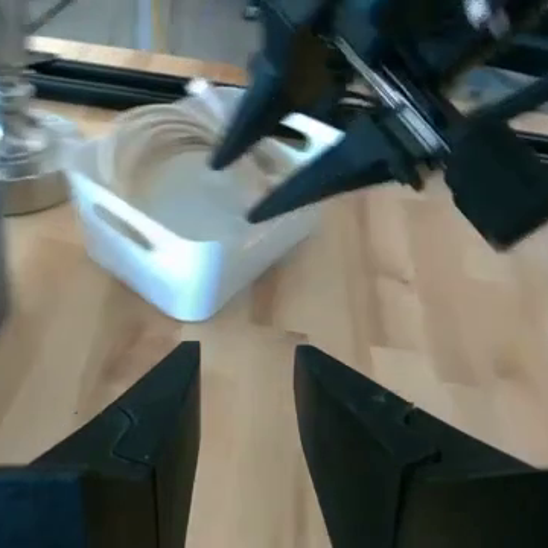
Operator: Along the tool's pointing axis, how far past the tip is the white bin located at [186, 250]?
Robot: 19.0 centimeters
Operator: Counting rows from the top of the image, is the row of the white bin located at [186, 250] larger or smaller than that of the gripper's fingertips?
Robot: Smaller
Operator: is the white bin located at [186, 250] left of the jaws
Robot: Yes
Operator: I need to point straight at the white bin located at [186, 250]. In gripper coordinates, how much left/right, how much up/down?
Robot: Left: 2.1 centimeters, down: 3.0 centimeters
